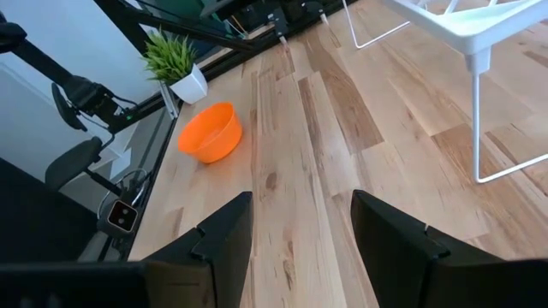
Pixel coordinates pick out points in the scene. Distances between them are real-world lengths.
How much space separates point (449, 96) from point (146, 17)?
2.078 ft

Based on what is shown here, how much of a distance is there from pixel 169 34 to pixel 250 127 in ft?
1.136

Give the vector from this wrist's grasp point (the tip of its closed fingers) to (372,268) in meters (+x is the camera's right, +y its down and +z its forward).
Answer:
(0.019, 0.018, -0.021)

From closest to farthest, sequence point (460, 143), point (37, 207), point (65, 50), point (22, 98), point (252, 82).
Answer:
point (460, 143) < point (252, 82) < point (37, 207) < point (22, 98) < point (65, 50)

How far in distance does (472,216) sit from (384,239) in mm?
206

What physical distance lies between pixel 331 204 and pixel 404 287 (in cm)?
24.3

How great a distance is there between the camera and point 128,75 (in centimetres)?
287.8

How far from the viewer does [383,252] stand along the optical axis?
0.080m

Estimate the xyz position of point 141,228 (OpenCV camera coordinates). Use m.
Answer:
(-0.227, 0.122, 0.454)

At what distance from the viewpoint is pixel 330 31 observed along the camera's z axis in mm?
600

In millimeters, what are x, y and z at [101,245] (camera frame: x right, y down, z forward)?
(-1227, 622, 1896)

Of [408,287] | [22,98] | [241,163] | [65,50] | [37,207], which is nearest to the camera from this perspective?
[408,287]

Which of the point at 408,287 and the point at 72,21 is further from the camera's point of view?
the point at 72,21

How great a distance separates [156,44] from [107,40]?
265.0 cm

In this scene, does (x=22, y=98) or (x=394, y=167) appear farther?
(x=22, y=98)

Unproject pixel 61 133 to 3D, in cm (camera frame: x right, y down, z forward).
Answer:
(-204.3, -19.6, 257.2)

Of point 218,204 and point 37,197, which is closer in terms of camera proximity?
point 218,204

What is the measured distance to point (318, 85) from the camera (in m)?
0.484

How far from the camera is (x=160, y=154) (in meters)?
0.605

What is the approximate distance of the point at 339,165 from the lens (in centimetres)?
34.1

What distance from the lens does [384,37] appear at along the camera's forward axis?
486 millimetres

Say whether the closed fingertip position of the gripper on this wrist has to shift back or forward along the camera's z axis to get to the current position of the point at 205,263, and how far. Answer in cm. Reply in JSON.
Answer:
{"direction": "back", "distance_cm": 5.2}

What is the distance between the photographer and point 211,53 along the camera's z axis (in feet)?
2.556

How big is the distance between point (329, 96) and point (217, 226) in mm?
400

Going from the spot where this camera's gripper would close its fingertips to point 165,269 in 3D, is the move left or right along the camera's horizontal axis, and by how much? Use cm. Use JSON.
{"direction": "left", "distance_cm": 2.7}

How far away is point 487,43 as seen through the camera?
5.95 inches

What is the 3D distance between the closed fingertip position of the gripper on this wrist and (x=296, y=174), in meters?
0.256
